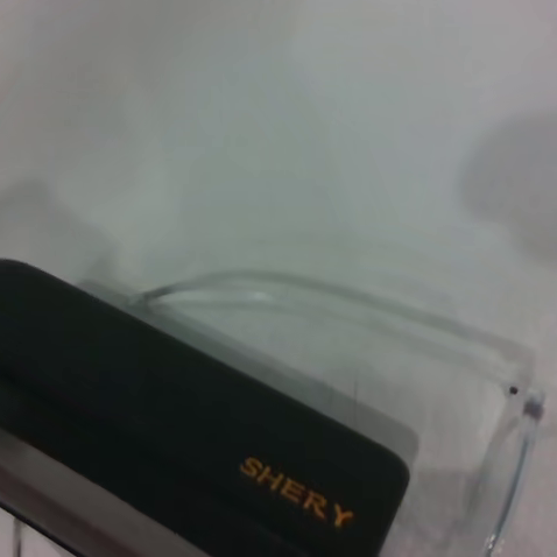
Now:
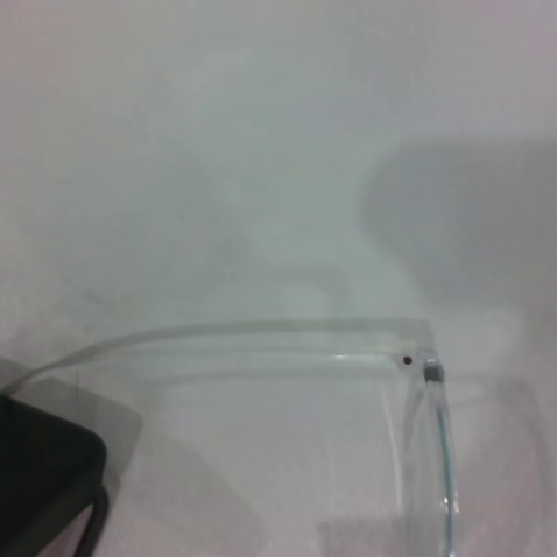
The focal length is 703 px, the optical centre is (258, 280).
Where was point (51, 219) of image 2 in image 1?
[337, 238]
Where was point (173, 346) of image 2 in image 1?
[455, 374]
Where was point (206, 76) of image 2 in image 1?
[497, 105]
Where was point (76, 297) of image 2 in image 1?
[359, 316]
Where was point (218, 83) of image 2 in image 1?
[509, 113]
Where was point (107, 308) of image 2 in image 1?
[390, 329]
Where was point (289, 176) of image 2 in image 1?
out of view
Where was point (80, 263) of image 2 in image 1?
[364, 283]
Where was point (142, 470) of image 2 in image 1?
[423, 490]
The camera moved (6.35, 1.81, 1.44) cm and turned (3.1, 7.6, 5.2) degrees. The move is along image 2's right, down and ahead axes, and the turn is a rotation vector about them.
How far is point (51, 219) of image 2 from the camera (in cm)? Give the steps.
Same point in image 1: (337, 238)
Lens distortion: small
Without the rotation = (337, 238) rotated by (-3.1, -7.6, -5.2) degrees = (241, 274)
Shift in x = 241 - 51 = 190 px
Pixels from centre = 241 - 258 = -17 px
Depth = (focal length * move right - pixels from centre * move ahead) / shift = (703 * 6.35 - (-17) * 1.44) / 190 = (4464.05 - (-24.48)) / 190 = 4488.53 / 190 = 23.6 cm
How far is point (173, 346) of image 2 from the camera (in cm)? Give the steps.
Same point in image 1: (455, 374)
Lens distortion: small
Without the rotation = (455, 374) rotated by (-3.1, -7.6, -5.2) degrees = (368, 396)
Shift in x = 368 - 173 = 195 px
Pixels from centre = 368 - 258 = 110 px
Depth = (focal length * move right - pixels from centre * move ahead) / shift = (703 * 6.35 - 110 * 1.44) / 195 = (4464.05 - 158.4) / 195 = 4305.65 / 195 = 22.1 cm
